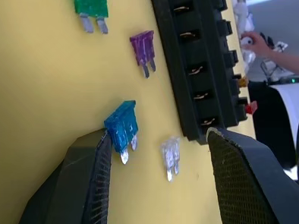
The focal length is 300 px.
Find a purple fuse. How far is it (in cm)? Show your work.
Position in the image: (143, 49)
Opposite edges: (141, 33), (144, 76)
Span in pixels = sqrt((144 - 141)**2 + (76 - 33)**2) = 43 px
True span ~ 2.1 cm
Distance from the camera = focal length * true span / span in pixels = 300 * 2.1 / 43 = 14.7 cm
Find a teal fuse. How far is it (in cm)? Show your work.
Position in the image: (121, 125)
Opposite edges: (119, 106), (124, 163)
Span in pixels = sqrt((124 - 119)**2 + (163 - 106)**2) = 57 px
True span ~ 2.1 cm
Distance from the camera = focal length * true span / span in pixels = 300 * 2.1 / 57 = 11.1 cm
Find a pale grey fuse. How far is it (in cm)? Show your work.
Position in the image: (169, 155)
Opposite edges: (170, 138), (170, 181)
Span in pixels = 181 - 138 = 43 px
True span ~ 2.3 cm
Distance from the camera = focal length * true span / span in pixels = 300 * 2.3 / 43 = 16.0 cm
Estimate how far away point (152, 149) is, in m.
0.140
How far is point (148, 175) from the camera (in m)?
0.130
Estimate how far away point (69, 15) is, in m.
0.101
